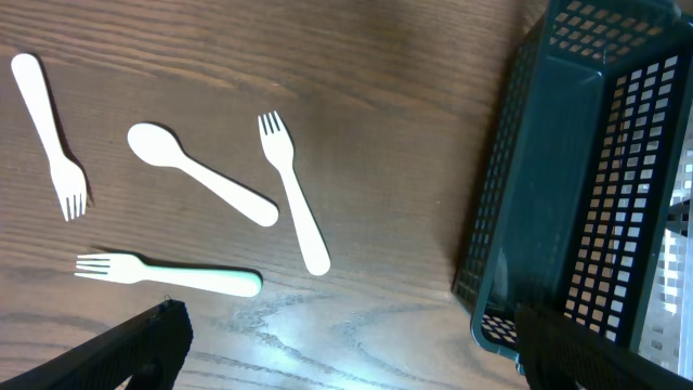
What's the distance from the claw tips to the loose spoon at <222, 187>?
Answer:
Measured from the fingertips, the loose spoon at <222, 187> is 26.4 cm away.
